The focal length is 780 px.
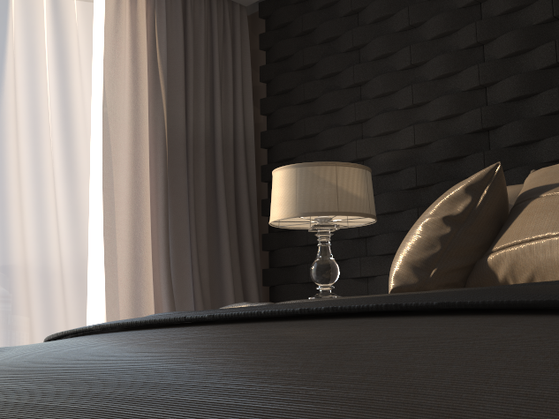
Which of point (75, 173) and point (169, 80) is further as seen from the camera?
point (169, 80)

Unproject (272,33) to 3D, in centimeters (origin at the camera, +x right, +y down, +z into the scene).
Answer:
(-4, -104, 461)

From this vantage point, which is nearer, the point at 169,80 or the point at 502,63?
the point at 502,63

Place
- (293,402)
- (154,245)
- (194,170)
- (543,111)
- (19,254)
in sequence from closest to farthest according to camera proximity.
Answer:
(293,402) → (543,111) → (19,254) → (154,245) → (194,170)

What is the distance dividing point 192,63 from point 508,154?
195 centimetres

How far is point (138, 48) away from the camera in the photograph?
414cm

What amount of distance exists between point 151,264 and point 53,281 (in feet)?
1.58

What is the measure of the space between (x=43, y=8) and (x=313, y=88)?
137cm

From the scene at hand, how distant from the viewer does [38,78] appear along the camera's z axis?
3.75 m

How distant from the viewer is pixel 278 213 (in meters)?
3.27

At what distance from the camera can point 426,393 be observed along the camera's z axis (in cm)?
75

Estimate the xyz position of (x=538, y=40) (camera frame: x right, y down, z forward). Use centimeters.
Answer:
(108, -71, 313)

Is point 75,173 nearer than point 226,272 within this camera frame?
Yes

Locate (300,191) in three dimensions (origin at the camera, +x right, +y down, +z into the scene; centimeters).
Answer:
(9, -7, 320)

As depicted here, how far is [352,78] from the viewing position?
4.00 meters

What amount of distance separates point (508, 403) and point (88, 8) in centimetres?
372

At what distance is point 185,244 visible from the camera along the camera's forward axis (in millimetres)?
4160

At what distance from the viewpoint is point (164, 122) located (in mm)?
4146

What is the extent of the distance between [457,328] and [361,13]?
338 centimetres

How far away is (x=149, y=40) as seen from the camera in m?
4.22

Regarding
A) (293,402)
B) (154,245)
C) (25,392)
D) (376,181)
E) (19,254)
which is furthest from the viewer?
(154,245)

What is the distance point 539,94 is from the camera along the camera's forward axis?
3112 mm

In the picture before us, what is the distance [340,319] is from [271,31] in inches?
145
